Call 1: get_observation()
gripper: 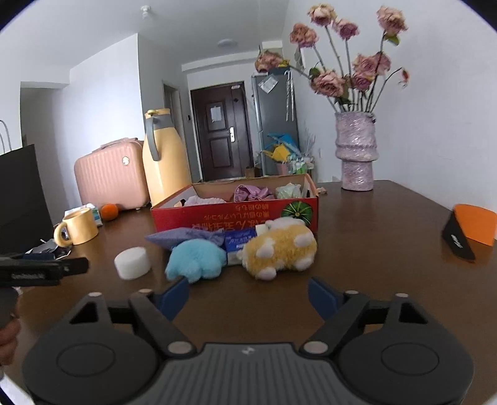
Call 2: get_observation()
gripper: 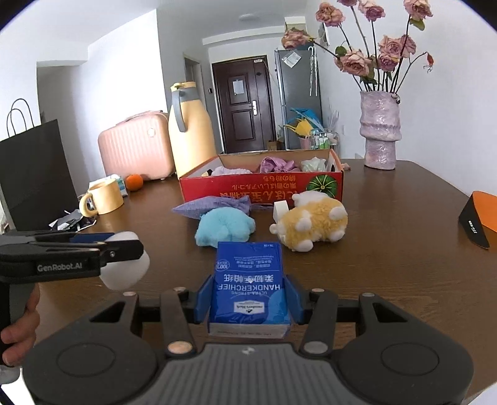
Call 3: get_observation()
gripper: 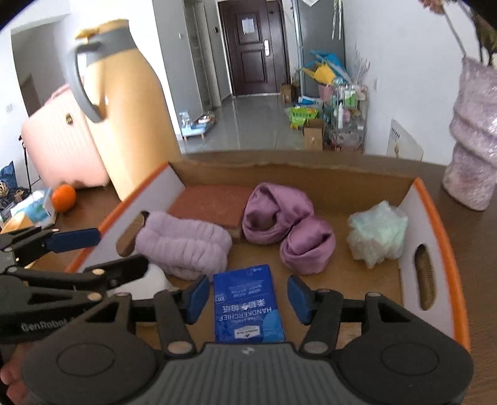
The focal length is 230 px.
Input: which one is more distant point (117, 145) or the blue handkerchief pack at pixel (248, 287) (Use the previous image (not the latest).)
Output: point (117, 145)
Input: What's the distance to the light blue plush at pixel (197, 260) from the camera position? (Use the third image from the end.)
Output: 0.318 metres
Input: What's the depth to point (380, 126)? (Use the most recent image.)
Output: 1.251 metres
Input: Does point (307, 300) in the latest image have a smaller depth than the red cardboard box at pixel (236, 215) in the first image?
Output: yes
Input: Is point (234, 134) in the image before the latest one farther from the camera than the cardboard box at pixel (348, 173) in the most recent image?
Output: yes
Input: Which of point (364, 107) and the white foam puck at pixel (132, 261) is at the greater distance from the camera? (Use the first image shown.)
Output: point (364, 107)
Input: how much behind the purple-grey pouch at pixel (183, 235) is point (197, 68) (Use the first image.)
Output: 3.546 metres
